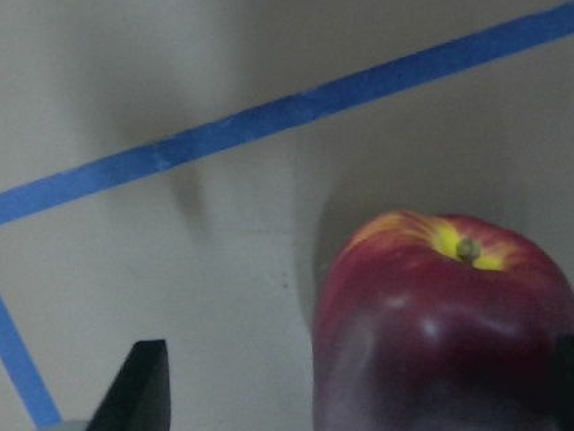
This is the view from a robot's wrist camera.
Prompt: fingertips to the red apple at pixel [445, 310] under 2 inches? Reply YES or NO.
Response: YES.

